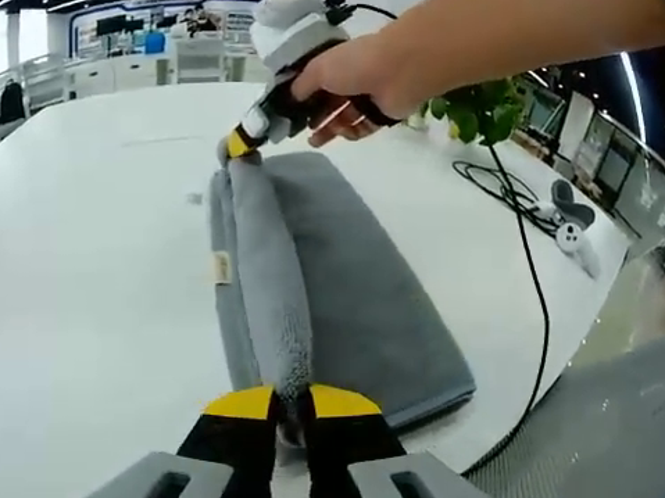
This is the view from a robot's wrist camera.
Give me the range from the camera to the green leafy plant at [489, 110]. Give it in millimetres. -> 568 millimetres
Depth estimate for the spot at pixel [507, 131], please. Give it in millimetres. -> 574 millimetres
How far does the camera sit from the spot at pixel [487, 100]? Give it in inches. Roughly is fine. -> 22 inches
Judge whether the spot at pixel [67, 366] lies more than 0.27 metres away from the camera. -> no
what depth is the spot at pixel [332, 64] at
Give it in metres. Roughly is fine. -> 0.18 metres
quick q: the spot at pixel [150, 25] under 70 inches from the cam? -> no
